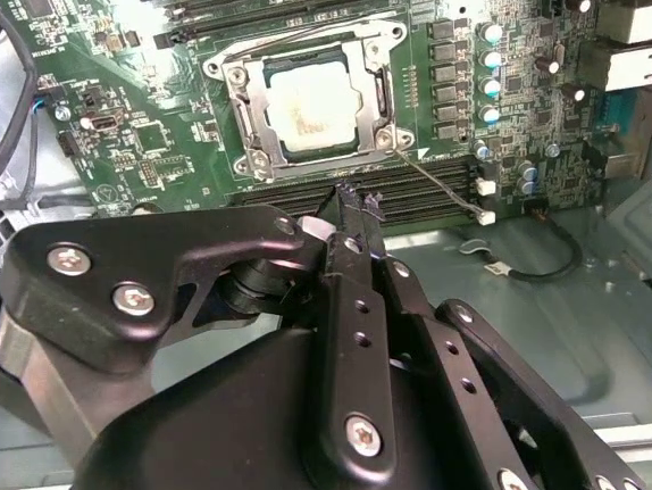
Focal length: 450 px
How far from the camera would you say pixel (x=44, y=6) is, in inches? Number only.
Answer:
8.2
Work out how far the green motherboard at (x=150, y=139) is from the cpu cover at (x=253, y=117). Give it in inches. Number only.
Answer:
2.4
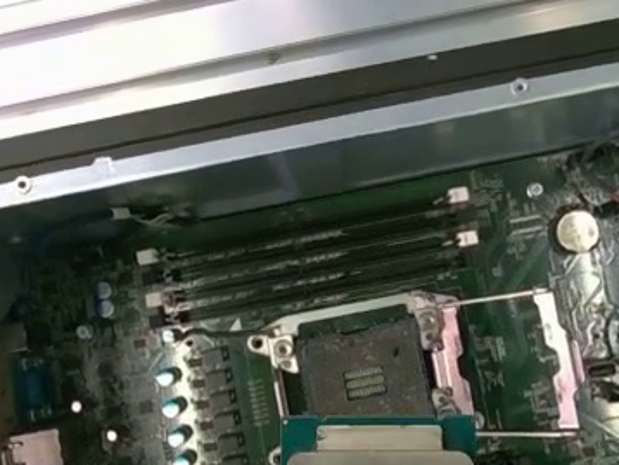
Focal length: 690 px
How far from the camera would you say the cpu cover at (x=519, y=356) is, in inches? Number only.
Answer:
12.7
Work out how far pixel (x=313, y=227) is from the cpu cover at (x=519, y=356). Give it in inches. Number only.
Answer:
4.6
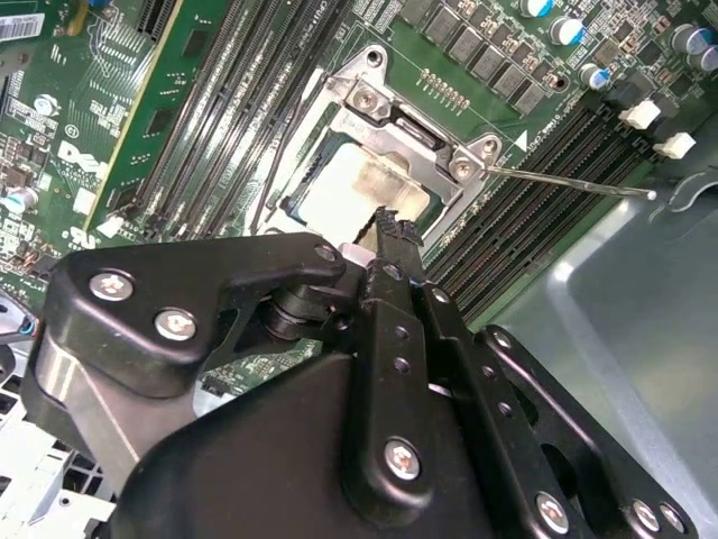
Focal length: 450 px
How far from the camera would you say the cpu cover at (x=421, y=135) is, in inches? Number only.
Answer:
6.6
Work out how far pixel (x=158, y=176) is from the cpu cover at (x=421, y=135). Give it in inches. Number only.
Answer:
4.1
